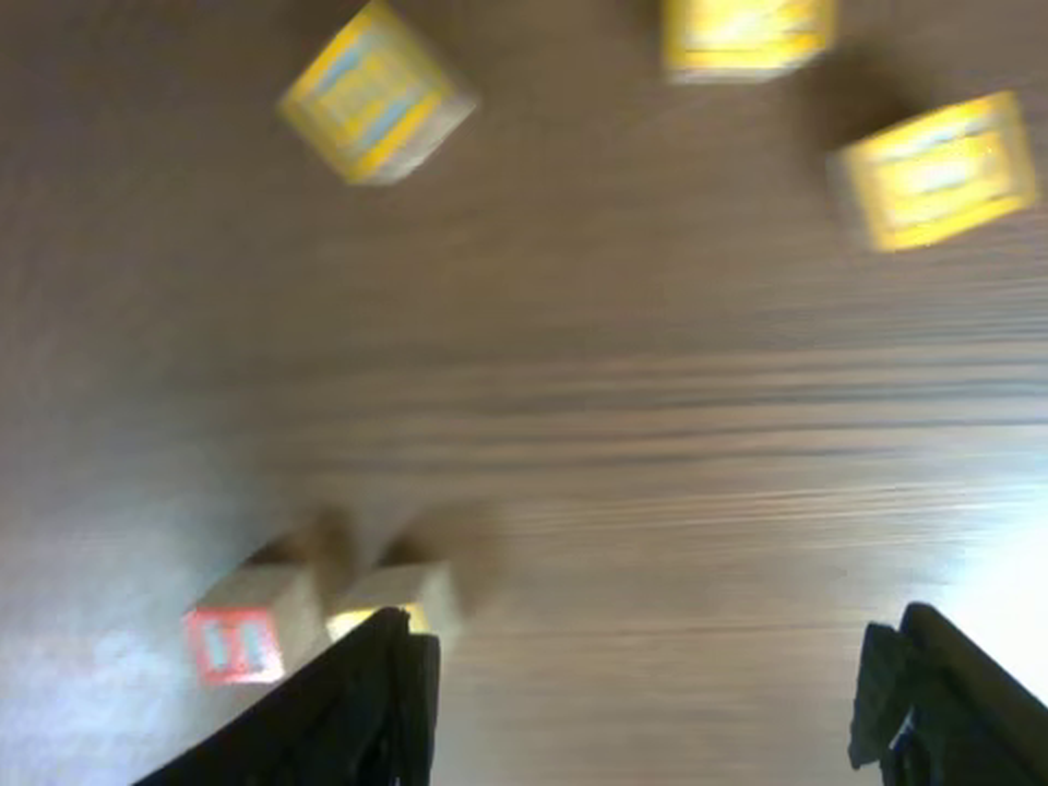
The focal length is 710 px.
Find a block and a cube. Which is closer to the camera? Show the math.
Block: at (937, 175), depth ~ 18.8 cm
Cube: at (254, 623), depth ~ 24.8 cm
Compare the depths: 18.8 < 24.8
Closer: block
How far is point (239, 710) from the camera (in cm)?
29.4
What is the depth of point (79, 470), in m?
0.27
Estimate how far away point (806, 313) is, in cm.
23.1
